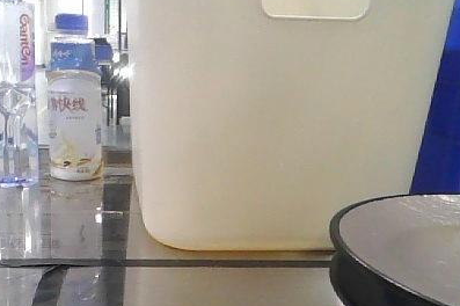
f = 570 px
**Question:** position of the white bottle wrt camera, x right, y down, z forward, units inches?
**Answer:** (-3.9, -6.2, 25.2)

